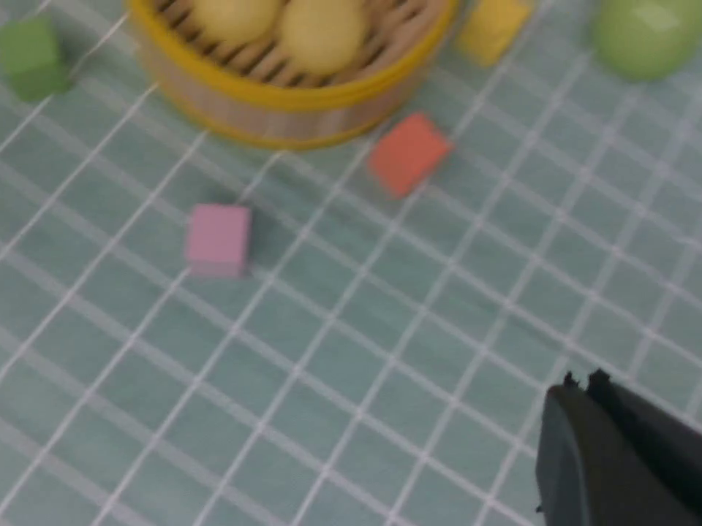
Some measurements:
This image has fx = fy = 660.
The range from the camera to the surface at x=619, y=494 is 8.3cm.
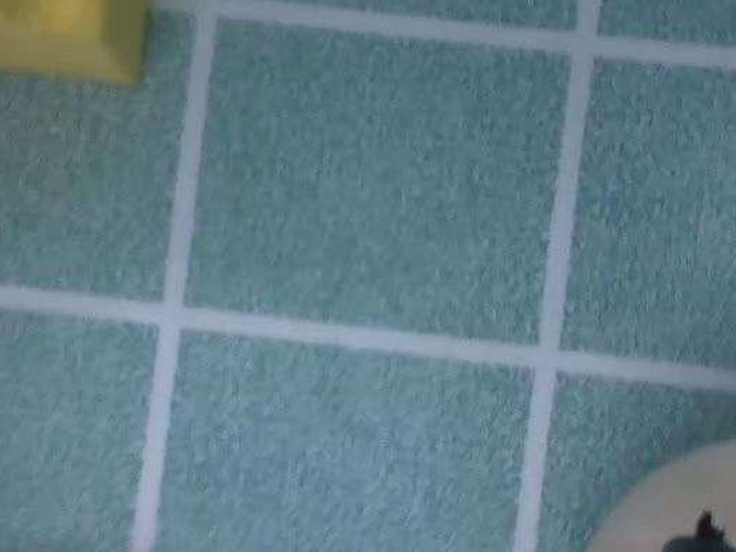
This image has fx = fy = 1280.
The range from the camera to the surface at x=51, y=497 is 16.2cm.
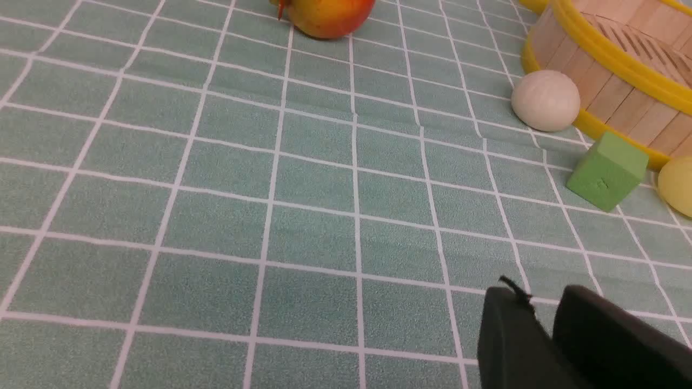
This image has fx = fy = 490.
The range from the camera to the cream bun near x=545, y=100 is 37.2cm.
